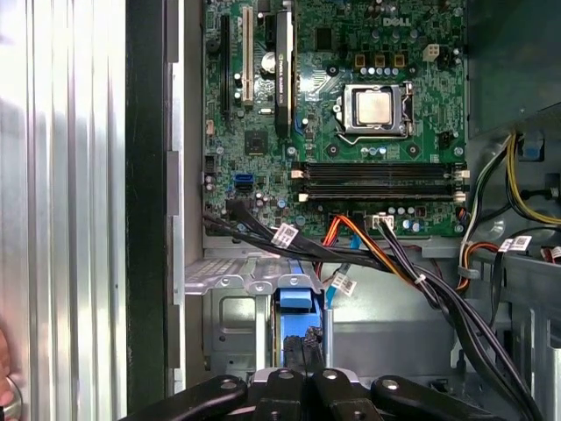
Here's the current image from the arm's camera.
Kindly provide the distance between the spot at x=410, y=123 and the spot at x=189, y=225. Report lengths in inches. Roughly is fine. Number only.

9

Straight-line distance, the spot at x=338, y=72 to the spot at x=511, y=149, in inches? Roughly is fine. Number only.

7

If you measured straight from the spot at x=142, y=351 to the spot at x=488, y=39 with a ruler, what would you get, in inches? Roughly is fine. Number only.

14

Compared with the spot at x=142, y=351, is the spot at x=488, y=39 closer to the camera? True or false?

false

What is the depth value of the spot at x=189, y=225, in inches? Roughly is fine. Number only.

11

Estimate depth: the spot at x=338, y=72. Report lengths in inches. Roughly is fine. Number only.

13

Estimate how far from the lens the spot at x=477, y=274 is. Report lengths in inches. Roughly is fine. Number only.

11

